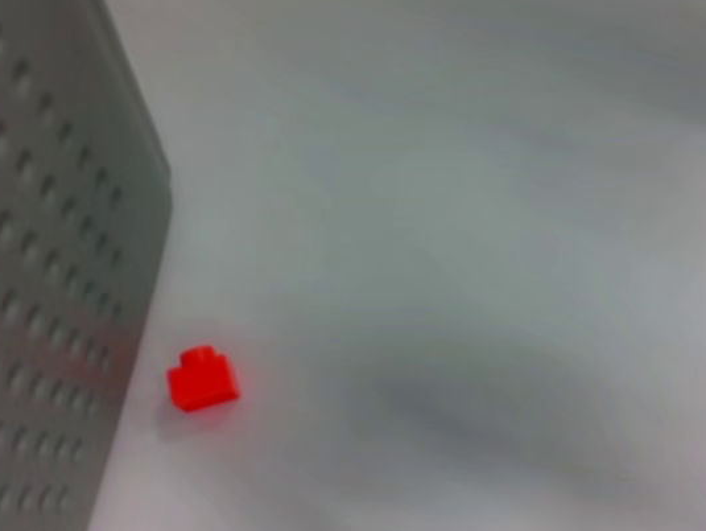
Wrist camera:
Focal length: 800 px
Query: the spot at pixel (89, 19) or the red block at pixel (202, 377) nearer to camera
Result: spot at pixel (89, 19)
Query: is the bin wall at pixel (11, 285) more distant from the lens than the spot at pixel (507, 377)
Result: Nope
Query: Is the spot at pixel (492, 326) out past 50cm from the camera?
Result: Nope
